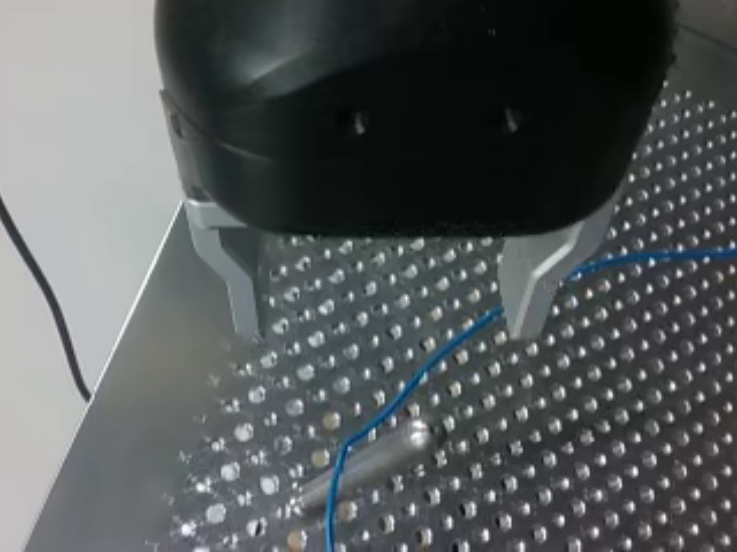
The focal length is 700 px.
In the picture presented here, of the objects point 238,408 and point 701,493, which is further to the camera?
point 701,493

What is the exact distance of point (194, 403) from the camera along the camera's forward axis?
337mm

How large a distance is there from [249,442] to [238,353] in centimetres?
4.6

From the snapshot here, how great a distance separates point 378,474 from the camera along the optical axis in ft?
0.761

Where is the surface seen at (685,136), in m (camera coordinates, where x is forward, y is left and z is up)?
(0.521, -0.227, 0.100)

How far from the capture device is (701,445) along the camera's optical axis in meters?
0.416

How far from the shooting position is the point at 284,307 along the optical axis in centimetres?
37.1

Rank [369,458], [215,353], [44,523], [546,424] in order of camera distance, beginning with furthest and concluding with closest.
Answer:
[546,424] → [215,353] → [44,523] → [369,458]

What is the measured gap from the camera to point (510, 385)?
0.394 metres

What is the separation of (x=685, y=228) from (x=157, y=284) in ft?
1.133

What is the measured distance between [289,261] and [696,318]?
0.262 m

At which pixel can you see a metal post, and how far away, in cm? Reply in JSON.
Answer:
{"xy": [371, 451], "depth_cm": 23.0}

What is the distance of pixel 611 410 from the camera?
1.335 feet

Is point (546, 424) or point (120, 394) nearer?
point (120, 394)

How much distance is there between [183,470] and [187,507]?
0.66 inches

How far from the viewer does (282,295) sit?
1.226 ft

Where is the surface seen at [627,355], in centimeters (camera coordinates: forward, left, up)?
(43.0, -15.6, -4.8)

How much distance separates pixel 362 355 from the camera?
1.225ft

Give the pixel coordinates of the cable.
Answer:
[429,369]
